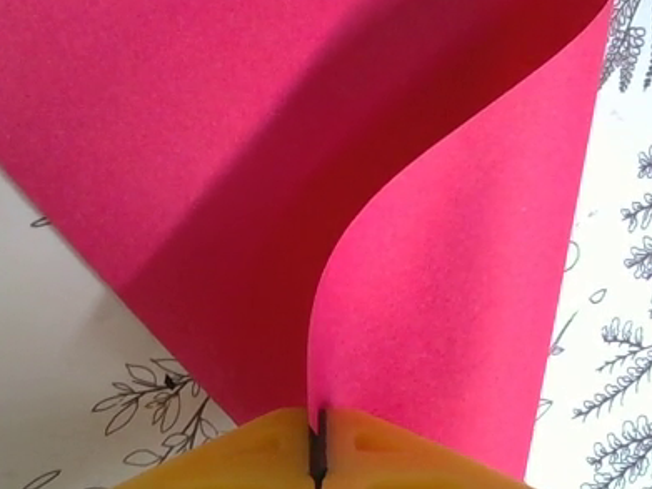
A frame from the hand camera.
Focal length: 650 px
1. Can you tell how far the sheet at pixel (269,102) is from the camera?
About 8.9 centimeters.
2. What depth does the camera see the surface at (75,162) at?
About 8.6 centimeters.
3. What's the camera depth reading for the surface at (454,341)?
About 10.1 centimeters.
4. Say the depth of the surface at (59,413).
About 9.7 centimeters.
